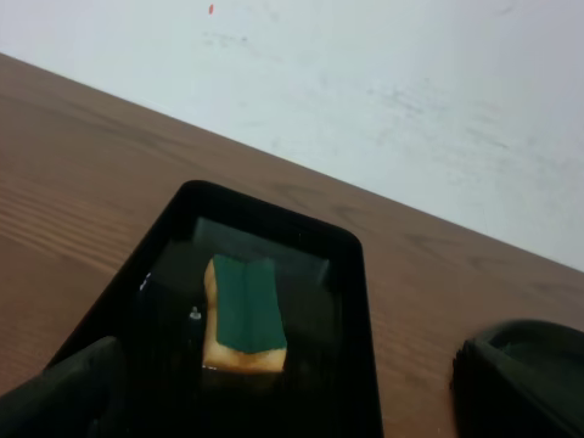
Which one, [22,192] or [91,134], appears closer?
[22,192]

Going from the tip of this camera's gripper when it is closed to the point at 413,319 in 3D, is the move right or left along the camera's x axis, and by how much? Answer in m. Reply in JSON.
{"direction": "right", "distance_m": 0.122}

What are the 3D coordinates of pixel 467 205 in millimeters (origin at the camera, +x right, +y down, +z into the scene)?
(283, -22, 635)

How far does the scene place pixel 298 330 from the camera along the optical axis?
330 mm

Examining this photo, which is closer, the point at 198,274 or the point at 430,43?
the point at 198,274

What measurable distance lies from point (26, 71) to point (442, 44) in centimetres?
60.4

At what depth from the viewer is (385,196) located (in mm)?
639

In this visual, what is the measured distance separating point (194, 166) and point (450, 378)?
0.378 metres

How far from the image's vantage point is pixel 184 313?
306 millimetres

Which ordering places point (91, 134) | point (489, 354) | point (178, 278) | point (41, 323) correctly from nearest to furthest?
point (489, 354)
point (41, 323)
point (178, 278)
point (91, 134)

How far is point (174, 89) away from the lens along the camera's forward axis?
0.600 m

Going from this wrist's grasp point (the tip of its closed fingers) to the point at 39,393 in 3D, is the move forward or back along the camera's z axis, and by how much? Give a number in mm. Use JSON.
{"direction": "back", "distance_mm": 29}

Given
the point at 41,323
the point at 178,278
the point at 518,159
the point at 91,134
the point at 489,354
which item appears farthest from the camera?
the point at 518,159

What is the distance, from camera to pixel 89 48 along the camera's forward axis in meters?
0.587

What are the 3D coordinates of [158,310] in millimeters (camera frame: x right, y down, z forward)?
(-102, 70, 300)

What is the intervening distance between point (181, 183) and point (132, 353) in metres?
0.246

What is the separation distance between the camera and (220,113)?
608 millimetres

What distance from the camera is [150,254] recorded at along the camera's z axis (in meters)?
0.329

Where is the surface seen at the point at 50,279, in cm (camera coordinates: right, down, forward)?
(-18.1, 4.5, 29.3)

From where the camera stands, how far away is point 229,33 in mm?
551

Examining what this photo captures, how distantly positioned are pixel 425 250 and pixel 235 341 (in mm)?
339

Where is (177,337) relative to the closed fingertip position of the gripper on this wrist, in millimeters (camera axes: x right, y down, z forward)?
(-82, 52, 191)

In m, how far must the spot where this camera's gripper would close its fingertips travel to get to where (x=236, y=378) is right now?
0.198

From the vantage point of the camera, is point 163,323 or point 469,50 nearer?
point 163,323

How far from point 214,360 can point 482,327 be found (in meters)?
0.297

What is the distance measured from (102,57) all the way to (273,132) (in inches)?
11.02

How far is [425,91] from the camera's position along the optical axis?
0.556m
